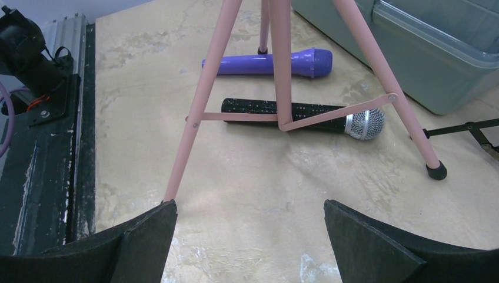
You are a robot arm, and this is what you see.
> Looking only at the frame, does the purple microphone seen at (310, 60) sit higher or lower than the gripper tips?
higher
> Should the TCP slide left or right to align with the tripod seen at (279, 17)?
right
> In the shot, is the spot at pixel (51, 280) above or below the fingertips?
below
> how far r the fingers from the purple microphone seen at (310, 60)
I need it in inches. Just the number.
13.4
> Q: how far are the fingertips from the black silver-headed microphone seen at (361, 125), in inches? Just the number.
9.9
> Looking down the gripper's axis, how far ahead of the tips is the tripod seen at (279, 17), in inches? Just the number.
6.3
